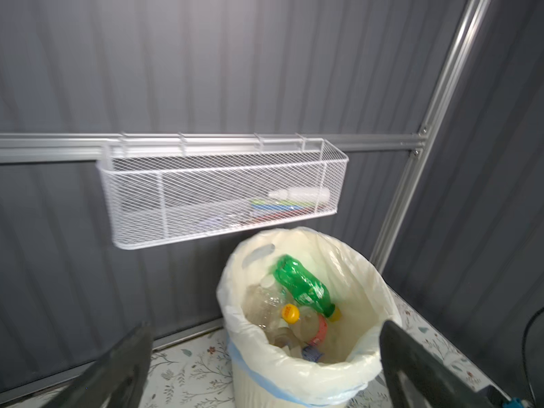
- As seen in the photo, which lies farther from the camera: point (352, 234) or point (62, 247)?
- point (352, 234)
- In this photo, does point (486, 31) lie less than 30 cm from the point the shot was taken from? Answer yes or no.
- no
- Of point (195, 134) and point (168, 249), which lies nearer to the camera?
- point (195, 134)
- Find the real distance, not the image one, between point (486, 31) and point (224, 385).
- approximately 94.8 cm
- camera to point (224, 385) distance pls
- approximately 49.3 cm
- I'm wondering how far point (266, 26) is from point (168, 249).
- approximately 43.4 cm
